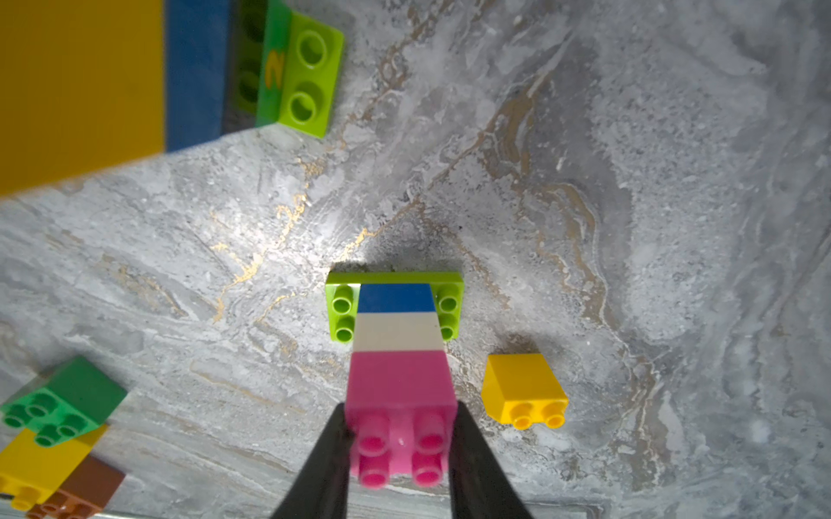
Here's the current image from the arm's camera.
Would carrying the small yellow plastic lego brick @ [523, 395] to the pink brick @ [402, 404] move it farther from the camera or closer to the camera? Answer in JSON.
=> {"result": "closer"}
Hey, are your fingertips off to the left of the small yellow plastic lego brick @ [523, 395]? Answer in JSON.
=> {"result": true}
